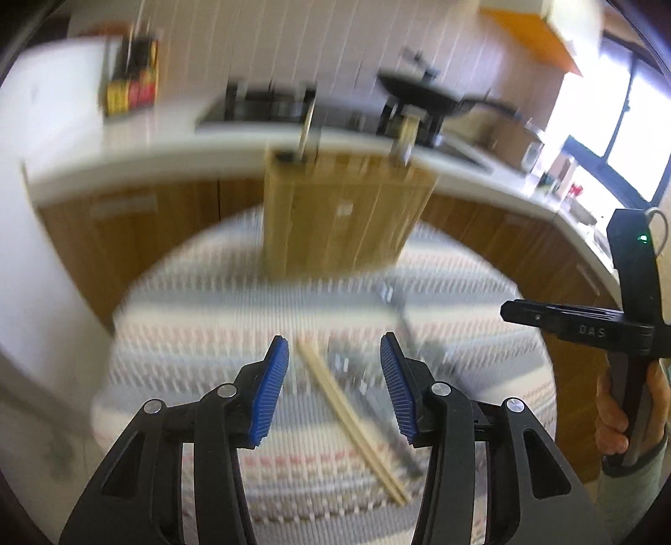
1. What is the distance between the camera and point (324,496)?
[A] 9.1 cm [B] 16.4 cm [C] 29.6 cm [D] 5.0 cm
[B] 16.4 cm
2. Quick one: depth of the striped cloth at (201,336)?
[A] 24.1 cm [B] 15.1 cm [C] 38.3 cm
[A] 24.1 cm
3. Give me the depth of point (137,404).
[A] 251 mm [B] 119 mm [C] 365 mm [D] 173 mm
[D] 173 mm
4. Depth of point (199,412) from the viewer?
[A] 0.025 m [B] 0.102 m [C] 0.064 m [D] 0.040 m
[C] 0.064 m
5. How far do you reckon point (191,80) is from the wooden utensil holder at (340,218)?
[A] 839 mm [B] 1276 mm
[A] 839 mm
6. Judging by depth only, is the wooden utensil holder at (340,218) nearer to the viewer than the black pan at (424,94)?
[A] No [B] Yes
[B] Yes
